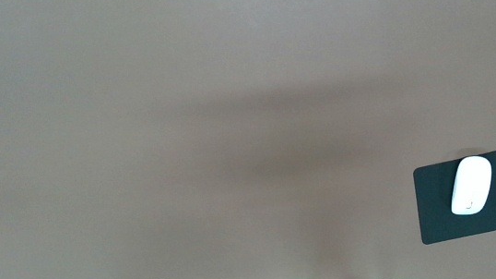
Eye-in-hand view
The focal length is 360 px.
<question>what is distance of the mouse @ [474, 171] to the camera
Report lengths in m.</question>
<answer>0.590 metres</answer>
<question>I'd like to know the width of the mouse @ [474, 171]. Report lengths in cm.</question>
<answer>5.9 centimetres</answer>
